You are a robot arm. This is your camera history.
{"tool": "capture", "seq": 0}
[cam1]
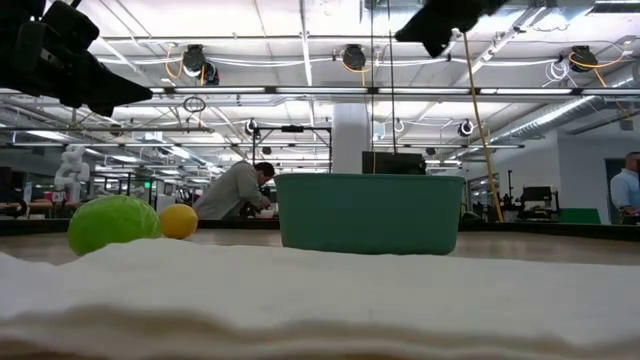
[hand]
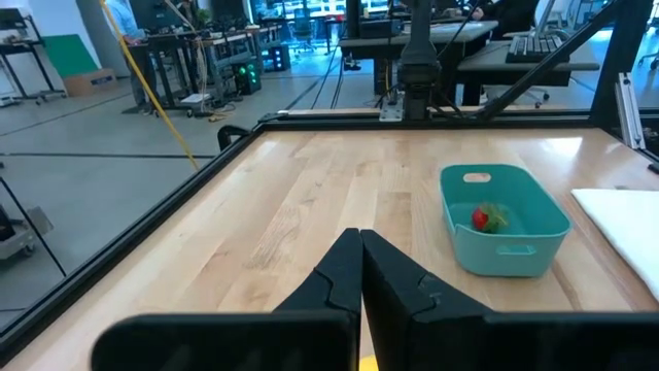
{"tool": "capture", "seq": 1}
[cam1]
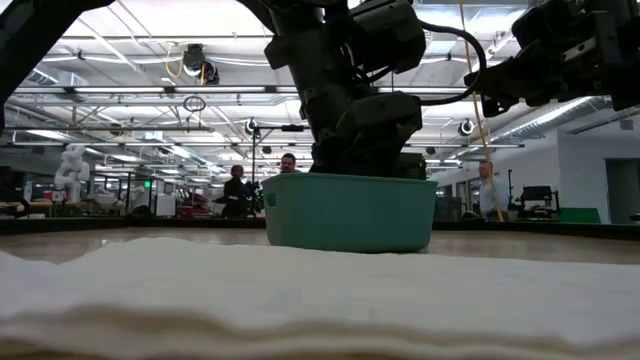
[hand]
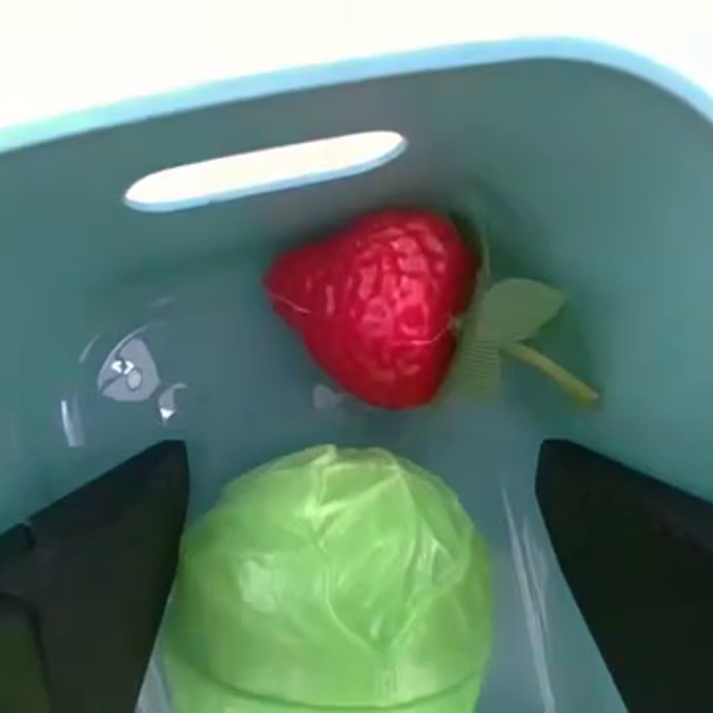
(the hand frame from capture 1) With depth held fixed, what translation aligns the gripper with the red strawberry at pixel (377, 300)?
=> right by 0.0 cm, up by 3.1 cm
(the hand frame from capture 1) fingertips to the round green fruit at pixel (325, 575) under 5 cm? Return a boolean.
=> true
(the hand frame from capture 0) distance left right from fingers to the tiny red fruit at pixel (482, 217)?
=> right by 16.6 cm
